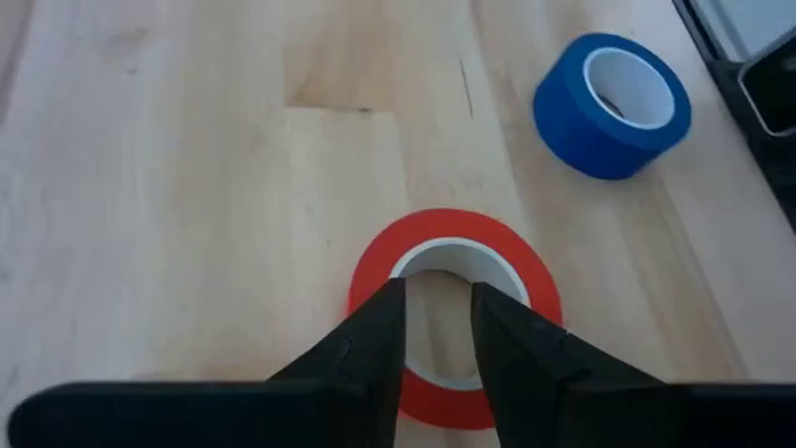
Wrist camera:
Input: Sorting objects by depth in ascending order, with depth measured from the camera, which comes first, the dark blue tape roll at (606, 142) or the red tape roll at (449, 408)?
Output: the red tape roll
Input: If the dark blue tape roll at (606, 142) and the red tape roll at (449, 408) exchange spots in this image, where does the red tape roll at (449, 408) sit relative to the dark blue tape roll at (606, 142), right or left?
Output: right
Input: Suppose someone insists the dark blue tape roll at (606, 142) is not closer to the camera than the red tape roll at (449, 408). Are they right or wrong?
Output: right
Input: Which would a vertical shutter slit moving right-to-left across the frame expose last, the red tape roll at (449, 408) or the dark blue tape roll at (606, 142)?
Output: the red tape roll
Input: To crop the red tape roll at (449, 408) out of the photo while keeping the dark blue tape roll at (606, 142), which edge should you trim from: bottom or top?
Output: bottom
